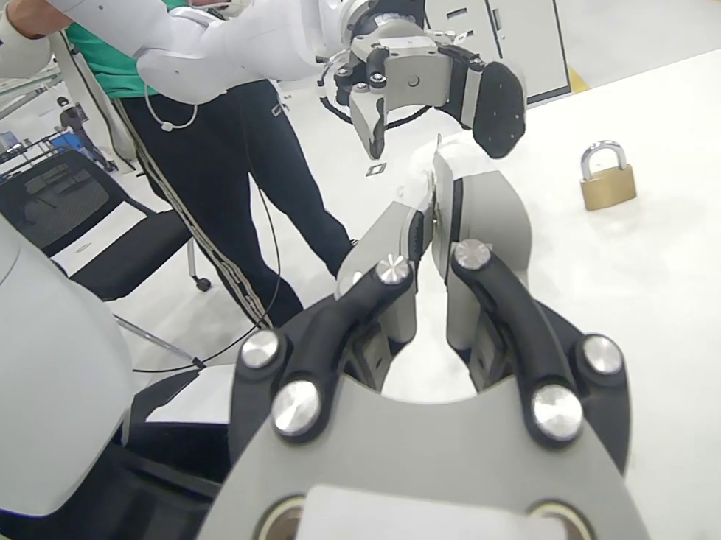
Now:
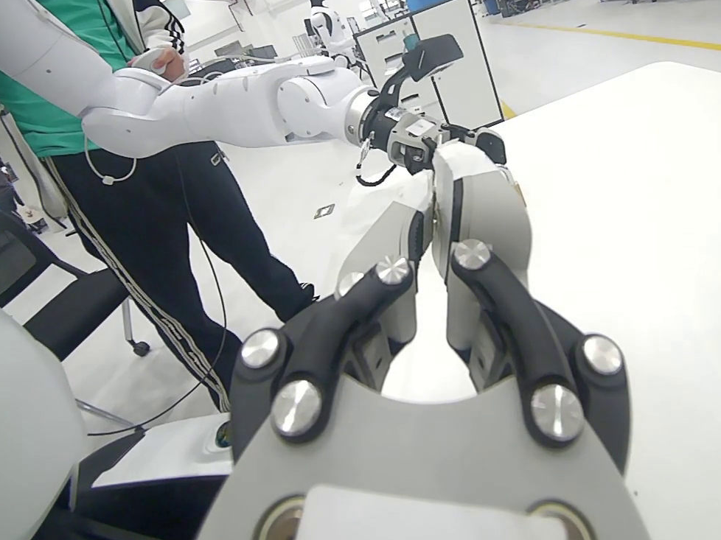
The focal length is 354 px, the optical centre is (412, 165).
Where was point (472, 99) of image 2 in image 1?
[536, 61]
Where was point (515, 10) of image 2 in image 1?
out of view
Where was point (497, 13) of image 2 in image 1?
out of view
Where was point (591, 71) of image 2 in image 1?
[676, 36]
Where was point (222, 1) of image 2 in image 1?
out of view
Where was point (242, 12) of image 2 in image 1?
out of view
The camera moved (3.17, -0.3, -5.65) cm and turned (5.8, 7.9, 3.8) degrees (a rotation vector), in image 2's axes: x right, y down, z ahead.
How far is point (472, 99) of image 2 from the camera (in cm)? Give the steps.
In image 1: (536, 61)
Lens distortion: small
With the camera's turn undone = (536, 61) rotated by (-5.8, -7.9, -3.8) degrees = (476, 96)
Disparity in x = 476 - 472 = 4 px, too small to triangulate
Depth ~ 214.6 cm
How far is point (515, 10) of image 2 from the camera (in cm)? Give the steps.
In image 1: out of view, so can't triangulate
Depth ~ 624.0 cm
